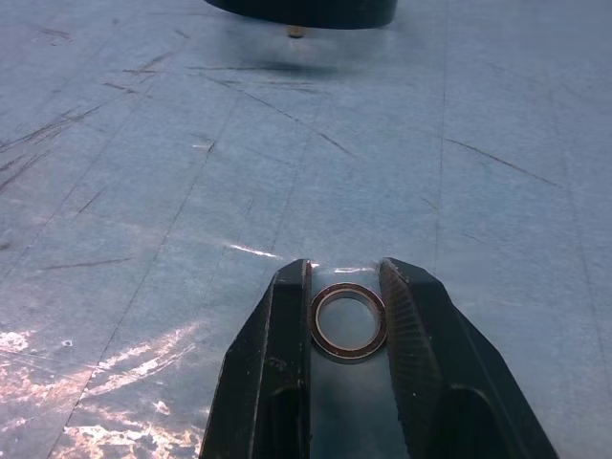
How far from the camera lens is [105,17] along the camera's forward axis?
18.2 cm

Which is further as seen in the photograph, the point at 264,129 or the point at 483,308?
the point at 264,129

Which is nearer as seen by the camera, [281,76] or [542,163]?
[542,163]

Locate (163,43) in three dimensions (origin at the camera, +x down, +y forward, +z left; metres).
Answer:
(-0.085, 0.170, 0.063)

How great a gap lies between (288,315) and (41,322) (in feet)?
0.228

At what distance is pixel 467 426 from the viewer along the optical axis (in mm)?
60

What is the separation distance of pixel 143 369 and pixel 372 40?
162 mm

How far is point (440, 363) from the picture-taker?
6.2cm

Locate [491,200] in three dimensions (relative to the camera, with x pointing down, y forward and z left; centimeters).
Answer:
(-1.0, 12.3, -6.1)

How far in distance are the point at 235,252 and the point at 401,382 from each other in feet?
0.186

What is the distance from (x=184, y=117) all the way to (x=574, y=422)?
0.494ft

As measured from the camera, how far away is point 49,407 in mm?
86

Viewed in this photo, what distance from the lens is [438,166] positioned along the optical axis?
5.15 inches

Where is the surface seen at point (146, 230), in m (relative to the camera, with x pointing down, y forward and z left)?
(0.000, 0.114, 0.047)

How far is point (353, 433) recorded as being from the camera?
0.278 ft

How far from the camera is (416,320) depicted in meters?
0.073

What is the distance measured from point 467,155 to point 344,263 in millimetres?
64

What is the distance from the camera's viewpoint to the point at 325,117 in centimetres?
14.5

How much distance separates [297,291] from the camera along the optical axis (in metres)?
0.079

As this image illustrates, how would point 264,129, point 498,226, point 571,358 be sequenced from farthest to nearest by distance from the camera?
point 264,129, point 498,226, point 571,358

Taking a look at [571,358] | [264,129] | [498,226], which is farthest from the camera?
[264,129]

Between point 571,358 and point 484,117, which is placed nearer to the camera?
point 571,358

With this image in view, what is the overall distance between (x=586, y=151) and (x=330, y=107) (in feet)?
0.310
